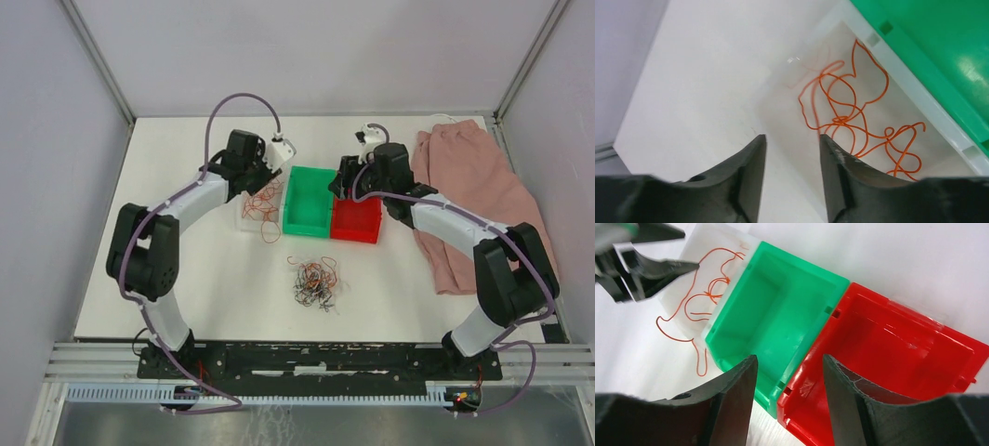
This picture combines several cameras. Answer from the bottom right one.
The fingertips would draw even with the green bin at (771, 312) after a forward move of 139 millimetres.
The side offset from the fingertips to the green bin at (771, 312) works out to 28 millimetres left.
